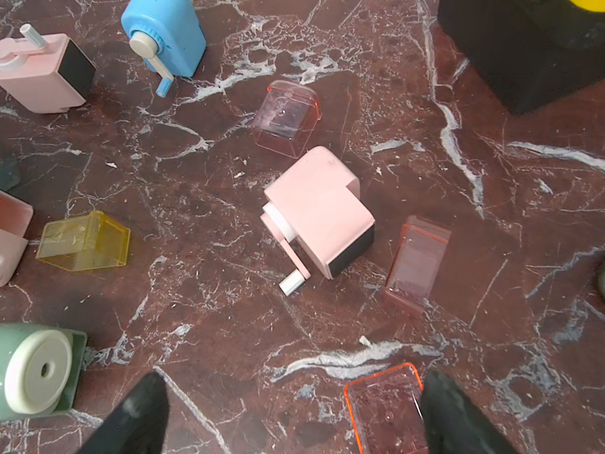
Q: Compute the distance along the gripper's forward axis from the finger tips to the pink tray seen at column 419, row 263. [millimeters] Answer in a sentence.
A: The along-axis distance from the fingertips to the pink tray seen at column 419, row 263 works out to 141 millimeters.
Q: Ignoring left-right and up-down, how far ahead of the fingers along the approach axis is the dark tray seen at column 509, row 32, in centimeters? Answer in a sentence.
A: The along-axis distance from the fingertips to the dark tray seen at column 509, row 32 works out to 25.5 centimeters.
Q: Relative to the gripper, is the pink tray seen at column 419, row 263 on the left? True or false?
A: false
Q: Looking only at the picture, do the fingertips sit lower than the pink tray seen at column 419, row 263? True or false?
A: True.
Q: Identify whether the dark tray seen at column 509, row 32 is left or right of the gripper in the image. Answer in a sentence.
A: The dark tray seen at column 509, row 32 lies to the gripper's right.
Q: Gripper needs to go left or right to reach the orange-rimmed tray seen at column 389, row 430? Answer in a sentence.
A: To reach the orange-rimmed tray seen at column 389, row 430, the hand has to go right.
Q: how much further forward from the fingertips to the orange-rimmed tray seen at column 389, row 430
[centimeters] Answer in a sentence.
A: Along where the gripper points, the separation between its tips and the orange-rimmed tray seen at column 389, row 430 is 9.7 centimeters.
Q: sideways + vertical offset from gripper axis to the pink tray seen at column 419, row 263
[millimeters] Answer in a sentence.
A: To center the pink tray seen at column 419, row 263 on the tool axis, the gripper moves 86 millimeters right and 74 millimeters down.
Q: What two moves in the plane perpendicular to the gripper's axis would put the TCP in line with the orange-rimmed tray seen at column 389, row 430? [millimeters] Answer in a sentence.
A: The alignment correction needed for the orange-rimmed tray seen at column 389, row 430 in gripper coordinates is 68 millimeters right and 175 millimeters down.
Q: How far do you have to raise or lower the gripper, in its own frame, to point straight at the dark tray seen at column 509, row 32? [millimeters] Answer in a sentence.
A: In the gripper's frame, the vertical correction needed to align with the dark tray seen at column 509, row 32 is 54 millimeters up.
